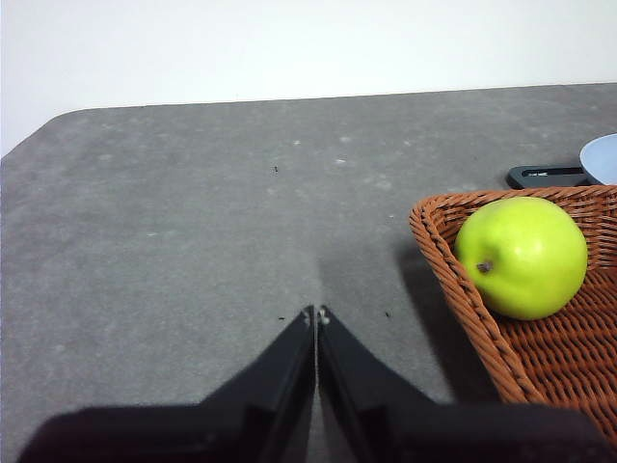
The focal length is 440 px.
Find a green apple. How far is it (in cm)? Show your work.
Pixel: (523, 258)
Endpoints: (489, 203), (562, 306)
Size in the image = sqrt((562 - 489)**2 + (306 - 203)**2) = 126 px
Physical size ~ 7.1 cm
Distance = focal length * physical size / size in the image = 440 * 7.1 / 126 = 24.8 cm
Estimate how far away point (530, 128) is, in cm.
60.3
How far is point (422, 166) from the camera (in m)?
0.51
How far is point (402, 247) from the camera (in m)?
0.37
